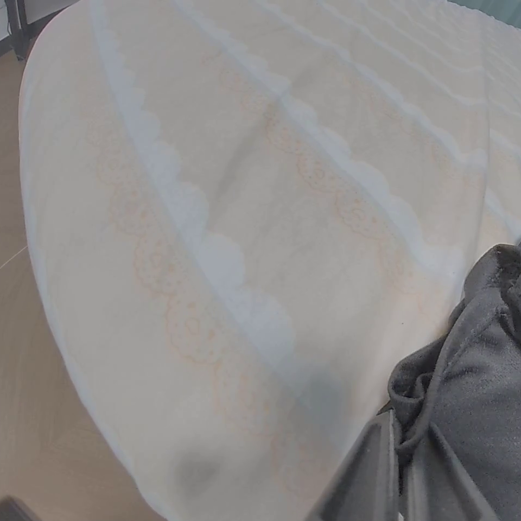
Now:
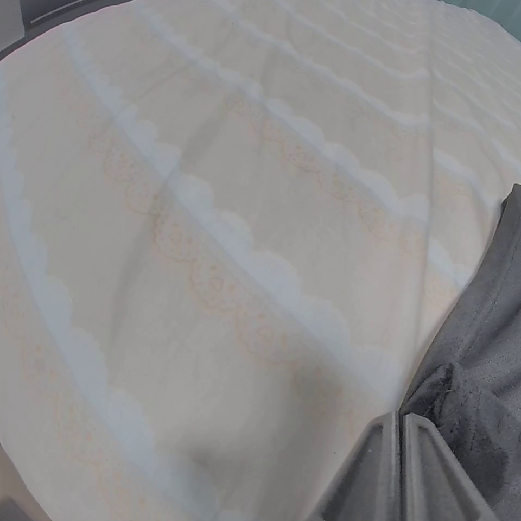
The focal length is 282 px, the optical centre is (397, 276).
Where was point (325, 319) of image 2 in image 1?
[406, 217]
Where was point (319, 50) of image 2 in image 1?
[392, 38]
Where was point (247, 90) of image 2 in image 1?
[339, 53]
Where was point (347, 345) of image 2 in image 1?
[422, 239]
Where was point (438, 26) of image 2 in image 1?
[489, 37]
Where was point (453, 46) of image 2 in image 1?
[502, 56]
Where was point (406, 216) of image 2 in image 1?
[468, 165]
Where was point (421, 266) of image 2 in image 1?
[480, 202]
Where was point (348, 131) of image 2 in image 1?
[421, 98]
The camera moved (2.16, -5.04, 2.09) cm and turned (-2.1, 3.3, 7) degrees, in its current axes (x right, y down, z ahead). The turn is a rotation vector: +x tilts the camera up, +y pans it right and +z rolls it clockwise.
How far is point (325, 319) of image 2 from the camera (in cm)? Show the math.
Match in image 1: (406, 217)
Lens distortion: small
Without the rotation = (406, 217) rotated by (2.1, -3.3, -7) degrees = (382, 206)
Parallax in y = 206 − 319 = -113 px
Pixels from centre = 206 − 276 = -70 px
Depth = (focal length × move down − pixels from centre × move ahead) ÷ parallax = (282 × (-5.04) − (-70) × 2.09) ÷ (-113) = (-1421.28 − (-146.3)) ÷ (-113) = -1274.98 ÷ (-113) = 11.3 cm
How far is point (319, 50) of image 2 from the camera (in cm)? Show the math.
Match in image 1: (392, 38)
Lens distortion: too large to triangulate
Estimated depth ≈ 21.9 cm
